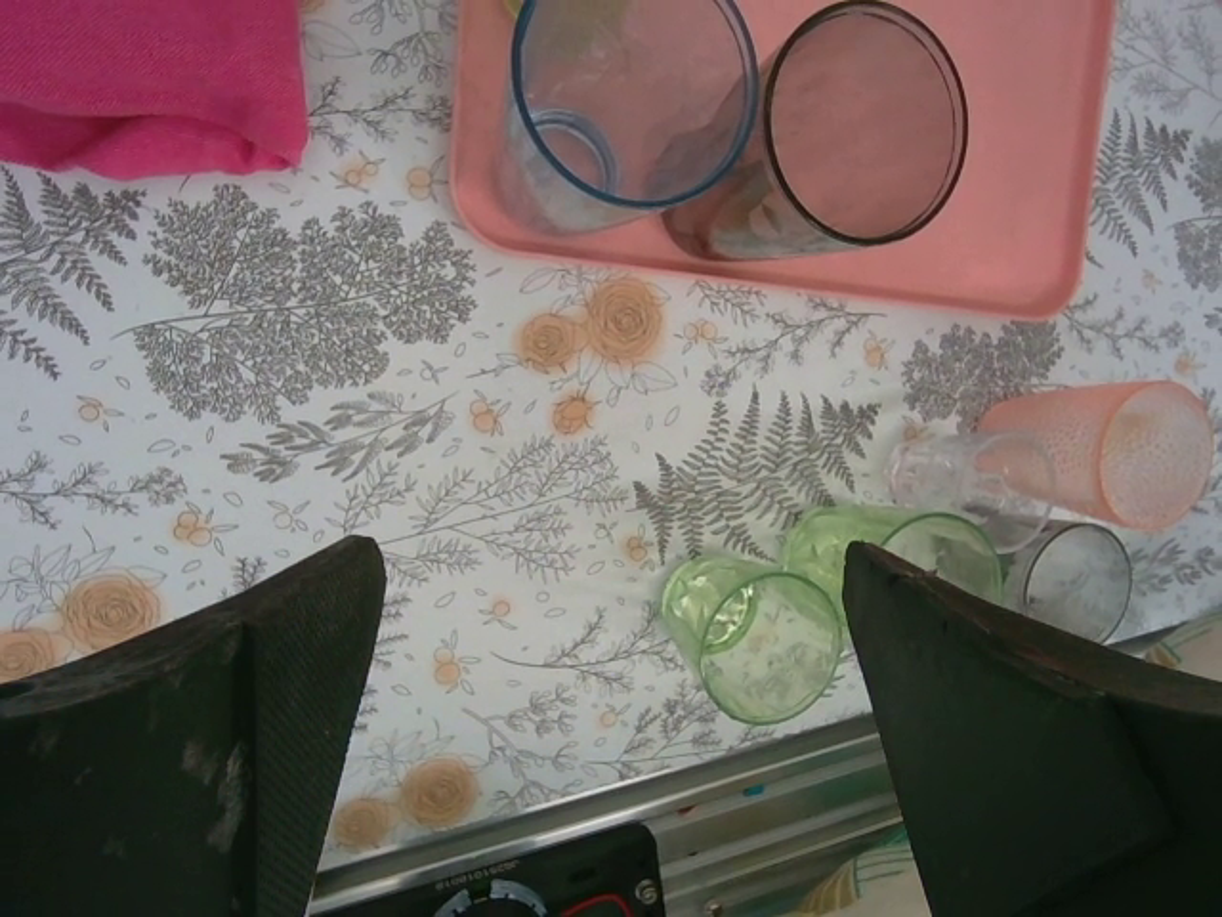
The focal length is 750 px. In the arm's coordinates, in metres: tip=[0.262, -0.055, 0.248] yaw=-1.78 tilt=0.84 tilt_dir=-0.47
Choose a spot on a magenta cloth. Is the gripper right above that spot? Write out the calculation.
Magenta cloth: at (117, 86)
Going straight down, the gripper lands at: (485, 466)
Gap right in the image: about -0.146 m
Gap up in the image: about 0.156 m
Image right, in the arm's axes = (cos(yaw), sin(yaw)) = (cos(-1.78), sin(-1.78)) = (-0.208, -0.978)
Image up, in the arm's axes = (-sin(yaw), cos(yaw)) = (0.978, -0.208)
Move = gap right * image right + gap up * image up = -0.146 * (-0.208, -0.978) + 0.156 * (0.978, -0.208) = (0.183, 0.110) m
Target = tip + move = (0.262, -0.055) + (0.183, 0.110) = (0.445, 0.055) m
Length of the move = sqrt(0.183^2 + 0.110^2) = 0.214 m
Lined up (within 0.02 m)? 0.214 >= 0.02, so no
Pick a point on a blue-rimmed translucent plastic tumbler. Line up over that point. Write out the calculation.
Blue-rimmed translucent plastic tumbler: at (634, 96)
Going straight down, the gripper lands at: (485, 466)
Gap right in the image: about 0.061 m
Gap up in the image: about 0.165 m
Image right, in the arm's axes = (cos(yaw), sin(yaw)) = (cos(-1.78), sin(-1.78)) = (-0.208, -0.978)
Image up, in the arm's axes = (-sin(yaw), cos(yaw)) = (0.978, -0.208)
Move = gap right * image right + gap up * image up = 0.061 * (-0.208, -0.978) + 0.165 * (0.978, -0.208) = (0.149, -0.094) m
Target = tip + move = (0.262, -0.055) + (0.149, -0.094) = (0.411, -0.149) m
Length of the move = sqrt(0.149^2 + (-0.094)^2) = 0.176 m
Lined up to begin with (within 0.02 m)? 0.176 >= 0.02, so no
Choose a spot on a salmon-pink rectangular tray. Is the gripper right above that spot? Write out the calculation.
Salmon-pink rectangular tray: at (1003, 249)
Going straight down, the gripper lands at: (485, 466)
Gap right in the image: about 0.311 m
Gap up in the image: about 0.124 m
Image right, in the arm's axes = (cos(yaw), sin(yaw)) = (cos(-1.78), sin(-1.78)) = (-0.208, -0.978)
Image up, in the arm's axes = (-sin(yaw), cos(yaw)) = (0.978, -0.208)
Move = gap right * image right + gap up * image up = 0.311 * (-0.208, -0.978) + 0.124 * (0.978, -0.208) = (0.057, -0.330) m
Target = tip + move = (0.262, -0.055) + (0.057, -0.330) = (0.319, -0.385) m
Length of the move = sqrt(0.057^2 + (-0.330)^2) = 0.335 m
Lined up (within 0.02 m)? 0.335 >= 0.02, so no
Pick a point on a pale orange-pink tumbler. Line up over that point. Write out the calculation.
Pale orange-pink tumbler: at (1131, 444)
Going straight down, the gripper lands at: (485, 466)
Gap right in the image: about 0.308 m
Gap up in the image: about 0.010 m
Image right, in the arm's axes = (cos(yaw), sin(yaw)) = (cos(-1.78), sin(-1.78)) = (-0.208, -0.978)
Image up, in the arm's axes = (-sin(yaw), cos(yaw)) = (0.978, -0.208)
Move = gap right * image right + gap up * image up = 0.308 * (-0.208, -0.978) + 0.010 * (0.978, -0.208) = (-0.054, -0.303) m
Target = tip + move = (0.262, -0.055) + (-0.054, -0.303) = (0.208, -0.358) m
Length of the move = sqrt((-0.054)^2 + (-0.303)^2) = 0.308 m
Lined up to begin with (within 0.02 m)? 0.308 >= 0.02, so no
